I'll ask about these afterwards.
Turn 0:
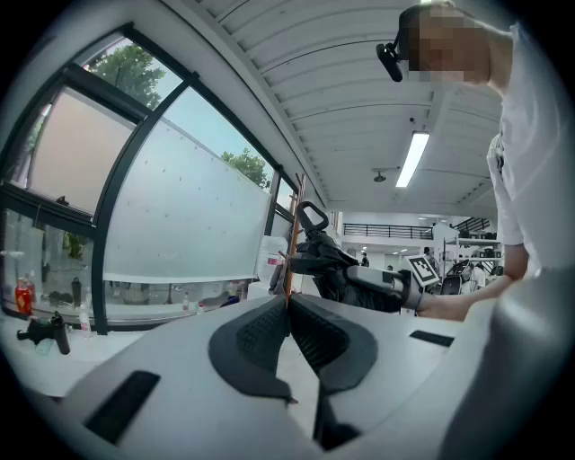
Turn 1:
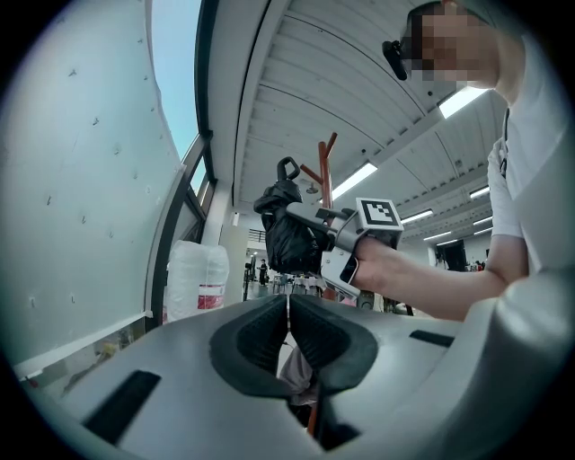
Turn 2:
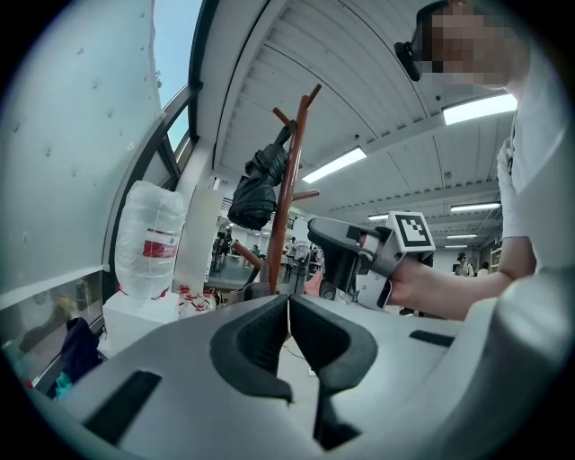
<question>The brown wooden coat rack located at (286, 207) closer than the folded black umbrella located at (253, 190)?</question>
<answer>no</answer>
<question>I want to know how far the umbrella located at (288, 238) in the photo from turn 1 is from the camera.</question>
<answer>0.21 m</answer>
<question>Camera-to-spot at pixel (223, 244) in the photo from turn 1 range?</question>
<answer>1.85 m</answer>
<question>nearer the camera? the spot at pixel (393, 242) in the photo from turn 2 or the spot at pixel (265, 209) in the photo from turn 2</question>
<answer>the spot at pixel (393, 242) in the photo from turn 2</answer>
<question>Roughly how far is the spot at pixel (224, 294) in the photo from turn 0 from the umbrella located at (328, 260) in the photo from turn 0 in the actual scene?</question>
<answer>1.78 m</answer>
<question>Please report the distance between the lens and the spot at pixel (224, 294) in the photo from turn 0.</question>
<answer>1.54 m</answer>
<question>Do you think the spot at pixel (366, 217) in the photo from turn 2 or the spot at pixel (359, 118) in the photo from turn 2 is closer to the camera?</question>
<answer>the spot at pixel (359, 118) in the photo from turn 2</answer>
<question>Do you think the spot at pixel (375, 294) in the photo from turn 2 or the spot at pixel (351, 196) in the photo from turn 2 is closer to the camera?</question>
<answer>the spot at pixel (375, 294) in the photo from turn 2</answer>
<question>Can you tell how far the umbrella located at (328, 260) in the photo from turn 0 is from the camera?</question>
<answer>0.22 m</answer>
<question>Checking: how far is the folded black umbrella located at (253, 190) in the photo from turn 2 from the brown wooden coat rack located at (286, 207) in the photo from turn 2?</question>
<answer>0.08 m</answer>
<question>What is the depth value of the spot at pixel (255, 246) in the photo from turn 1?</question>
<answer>4.81 m</answer>
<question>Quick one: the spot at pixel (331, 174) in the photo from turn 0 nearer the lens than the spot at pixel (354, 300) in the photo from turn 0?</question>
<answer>no</answer>
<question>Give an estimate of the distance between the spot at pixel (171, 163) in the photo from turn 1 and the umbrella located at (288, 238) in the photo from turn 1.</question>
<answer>1.16 m</answer>
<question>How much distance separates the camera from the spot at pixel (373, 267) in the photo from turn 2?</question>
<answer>0.16 m</answer>
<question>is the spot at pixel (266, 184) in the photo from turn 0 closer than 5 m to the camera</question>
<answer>yes</answer>
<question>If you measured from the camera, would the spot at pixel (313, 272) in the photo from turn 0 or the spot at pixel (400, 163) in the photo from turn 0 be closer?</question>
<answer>the spot at pixel (313, 272) in the photo from turn 0</answer>
